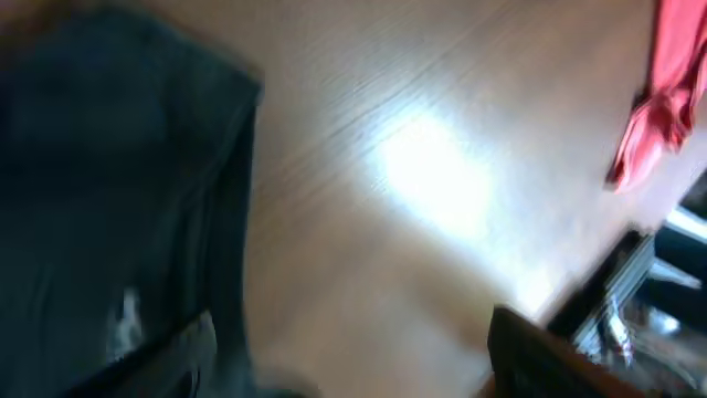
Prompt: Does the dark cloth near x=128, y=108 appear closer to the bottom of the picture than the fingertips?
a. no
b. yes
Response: a

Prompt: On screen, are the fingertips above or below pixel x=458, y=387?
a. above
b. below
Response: a

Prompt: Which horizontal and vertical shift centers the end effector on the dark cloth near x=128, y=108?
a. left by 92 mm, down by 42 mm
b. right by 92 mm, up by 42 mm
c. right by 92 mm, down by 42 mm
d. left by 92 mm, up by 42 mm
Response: d

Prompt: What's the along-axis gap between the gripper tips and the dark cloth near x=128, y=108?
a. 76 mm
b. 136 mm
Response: a

